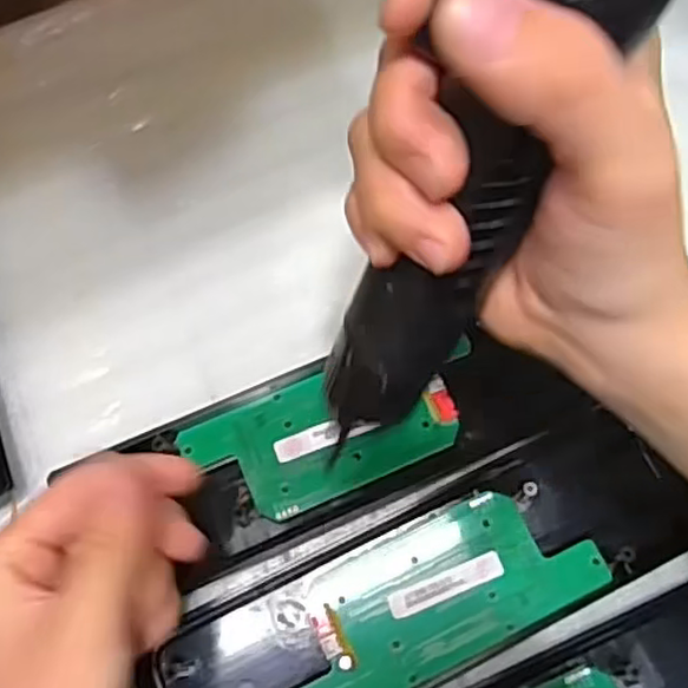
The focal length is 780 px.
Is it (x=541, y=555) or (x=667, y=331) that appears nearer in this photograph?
(x=667, y=331)

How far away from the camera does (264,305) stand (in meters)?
0.384

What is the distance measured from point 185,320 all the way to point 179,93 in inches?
5.92

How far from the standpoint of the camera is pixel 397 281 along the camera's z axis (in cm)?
21.3

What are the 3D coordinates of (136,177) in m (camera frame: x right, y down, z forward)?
(-0.113, -0.091, 0.424)

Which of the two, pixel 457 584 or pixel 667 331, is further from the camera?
pixel 457 584

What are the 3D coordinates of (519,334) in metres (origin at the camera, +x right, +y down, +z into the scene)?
(0.050, -0.003, 0.220)

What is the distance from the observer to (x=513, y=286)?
0.211 metres

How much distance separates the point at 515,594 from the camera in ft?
1.053

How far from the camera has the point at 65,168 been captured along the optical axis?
42.5 cm

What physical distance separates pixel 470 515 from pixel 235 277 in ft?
0.535

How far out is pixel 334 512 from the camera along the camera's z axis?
344 millimetres

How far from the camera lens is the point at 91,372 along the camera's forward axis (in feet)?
1.225

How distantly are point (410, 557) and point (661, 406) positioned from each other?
14.8 cm

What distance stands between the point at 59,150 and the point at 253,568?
0.253 meters

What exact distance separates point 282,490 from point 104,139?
0.753 feet

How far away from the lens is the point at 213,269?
1.305ft

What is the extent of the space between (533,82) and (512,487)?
0.758ft

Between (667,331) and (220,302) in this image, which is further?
(220,302)

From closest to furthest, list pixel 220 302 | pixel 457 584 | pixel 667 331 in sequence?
pixel 667 331, pixel 457 584, pixel 220 302

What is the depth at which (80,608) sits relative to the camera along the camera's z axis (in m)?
0.237

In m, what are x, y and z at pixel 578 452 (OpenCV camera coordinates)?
(0.103, 0.047, 0.343)

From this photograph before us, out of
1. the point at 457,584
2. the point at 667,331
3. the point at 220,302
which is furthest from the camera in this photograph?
the point at 220,302
